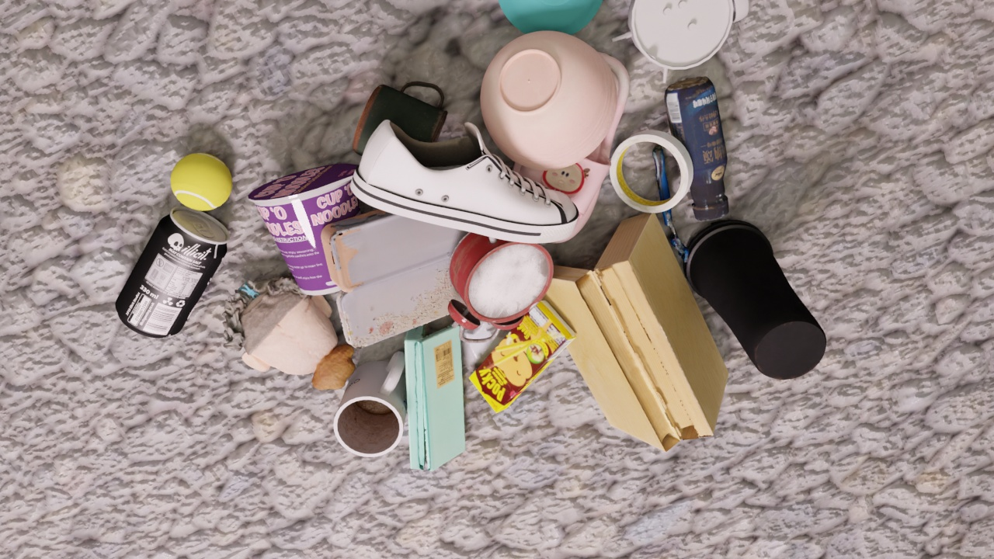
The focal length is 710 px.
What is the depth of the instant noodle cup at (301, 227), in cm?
80.7
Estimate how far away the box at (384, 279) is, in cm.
81.5
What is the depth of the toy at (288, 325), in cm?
87.4
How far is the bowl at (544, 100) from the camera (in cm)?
74.9
